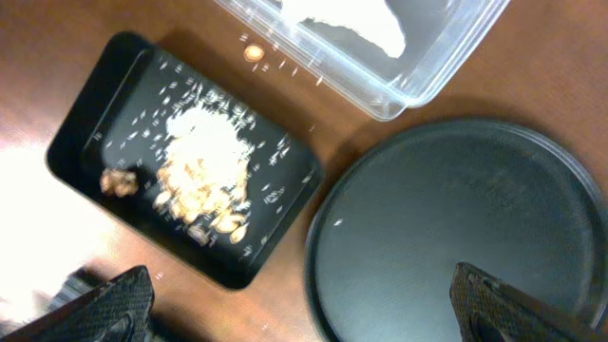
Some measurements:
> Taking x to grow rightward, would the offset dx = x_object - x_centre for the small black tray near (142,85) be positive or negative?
negative
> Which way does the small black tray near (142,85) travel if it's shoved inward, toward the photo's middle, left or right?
right
